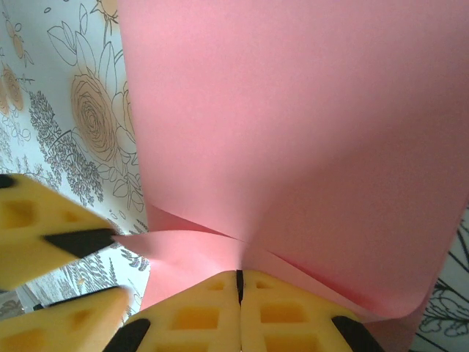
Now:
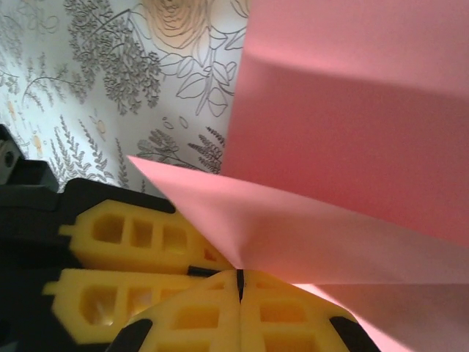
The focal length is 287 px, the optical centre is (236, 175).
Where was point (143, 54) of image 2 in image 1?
[86, 162]
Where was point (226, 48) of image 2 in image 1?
[132, 164]
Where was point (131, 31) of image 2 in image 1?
[75, 145]
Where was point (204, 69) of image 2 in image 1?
[124, 177]
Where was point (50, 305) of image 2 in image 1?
moved
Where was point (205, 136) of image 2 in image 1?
[137, 226]
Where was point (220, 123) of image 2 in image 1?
[143, 217]
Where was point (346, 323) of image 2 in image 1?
on the gripper
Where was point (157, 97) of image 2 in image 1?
[102, 194]
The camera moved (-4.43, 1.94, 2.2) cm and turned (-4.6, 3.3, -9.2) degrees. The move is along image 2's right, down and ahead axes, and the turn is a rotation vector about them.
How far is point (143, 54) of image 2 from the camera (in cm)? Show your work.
Match in image 1: (86, 162)
Lens distortion: small
Corrected for the turn = (86, 162) rotated by (4.6, -3.3, 9.2) degrees = (69, 112)
Parallax in x = 69 − 143 = -74 px
Pixels from centre = 69 − 236 = -167 px
Depth = (focal length × move right − pixels from centre × move ahead) / parallax = (287 × (-4.43) − (-167) × 2.2) / (-74) = (-1271.41 − (-367.4)) / (-74) = -904.01 / (-74) = 12.2 cm
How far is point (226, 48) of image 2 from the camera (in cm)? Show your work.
Match in image 1: (132, 164)
Lens distortion: small
Corrected for the turn = (132, 164) rotated by (4.6, -3.3, 9.2) degrees = (117, 122)
Parallax in x = 117 − 226 = -109 px
Pixels from centre = 117 − 236 = -119 px
Depth = (focal length × move right − pixels from centre × move ahead) / parallax = (287 × (-4.43) − (-119) × 2.2) / (-109) = (-1271.41 − (-261.8)) / (-109) = -1009.61 / (-109) = 9.3 cm
